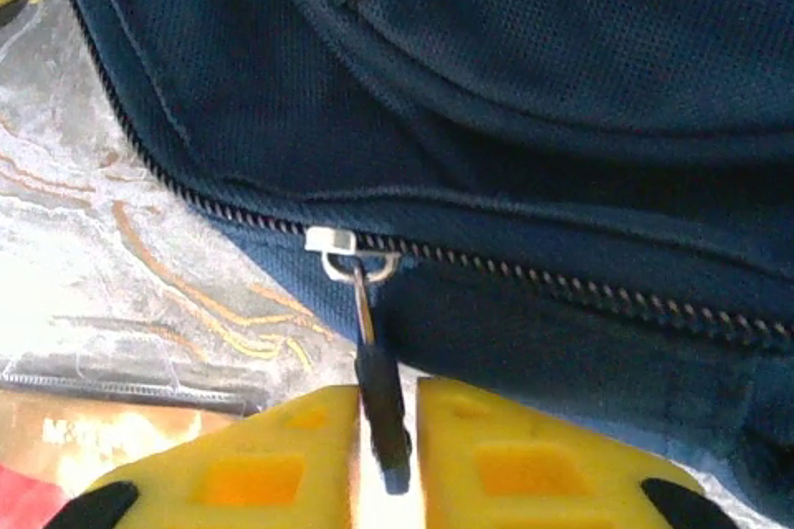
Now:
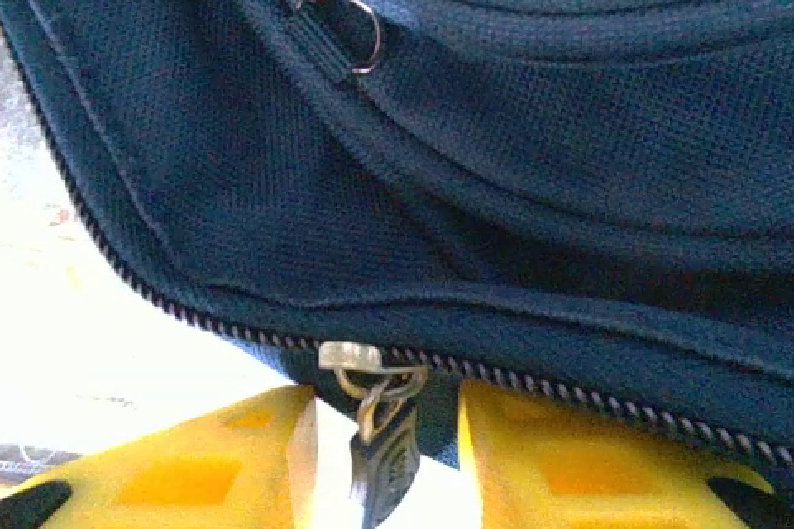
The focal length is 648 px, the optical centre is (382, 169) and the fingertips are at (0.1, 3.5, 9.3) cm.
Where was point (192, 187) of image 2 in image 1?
[212, 99]
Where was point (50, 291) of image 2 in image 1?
[100, 226]
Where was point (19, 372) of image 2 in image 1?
[73, 300]
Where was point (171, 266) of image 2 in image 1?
[191, 161]
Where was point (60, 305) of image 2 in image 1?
[109, 238]
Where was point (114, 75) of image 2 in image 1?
[149, 3]
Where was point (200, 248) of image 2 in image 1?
[218, 149]
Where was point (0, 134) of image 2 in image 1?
[56, 85]
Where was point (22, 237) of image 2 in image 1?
[76, 177]
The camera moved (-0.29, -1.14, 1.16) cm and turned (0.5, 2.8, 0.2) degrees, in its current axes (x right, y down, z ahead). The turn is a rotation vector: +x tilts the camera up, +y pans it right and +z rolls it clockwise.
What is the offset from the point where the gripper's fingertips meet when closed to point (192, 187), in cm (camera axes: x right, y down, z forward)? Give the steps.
Same point in image 1: (212, 99)
Lens distortion: small
Corrected for the turn = (212, 99) rotated by (-0.5, -2.8, -0.2) degrees = (178, 104)
Parallax in y = 104 − 187 = -83 px
Pixels from centre = 104 − 169 = -65 px
Depth = (focal length × move down − pixels from centre × move ahead) ÷ parallax = (648 × (-1.14) − (-65) × 1.16) ÷ (-83) = (-738.72 − (-75.4)) ÷ (-83) = -663.32 ÷ (-83) = 8.0 cm
Right of the camera = (x − centre x) × depth ÷ focal length = (192 − 382) × 8.0 ÷ 648 = -2.3 cm
Down from the camera = (y − centre y) × depth ÷ focal length = (187 − 169) × 8.0 ÷ 648 = 0.2 cm
From the fingertips = (right, down, depth) − fingertips = (-2.3, 0.2, 8.0) − (0.1, 3.5, 9.3) = (-2.4, -3.3, -1.3) cm
Between the fingers? no
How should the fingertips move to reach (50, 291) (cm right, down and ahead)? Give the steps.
Same point in image 1: (100, 226)
Lens distortion: small
Corrected for the turn = (100, 226) rotated by (-0.5, -2.8, -0.2) degrees = (61, 234)
Parallax in y = 234 − 291 = -57 px
Pixels from centre = 234 − 169 = 65 px
Depth = (focal length × move down − pixels from centre × move ahead) ÷ parallax = (648 × (-1.14) − 65 × 1.16) ÷ (-57) = (-738.72 − 75.4) ÷ (-57) = -814.12 ÷ (-57) = 14.3 cm
Right of the camera = (x − centre x) × depth ÷ focal length = (50 − 382) × 14.3 ÷ 648 = -7.3 cm
Down from the camera = (y − centre y) × depth ÷ focal length = (291 − 169) × 14.3 ÷ 648 = 2.7 cm
From the fingertips = (right, down, depth) − fingertips = (-7.3, 2.7, 14.3) − (0.1, 3.5, 9.3) = (-7.4, -0.8, 5.0) cm
Between the fingers? no
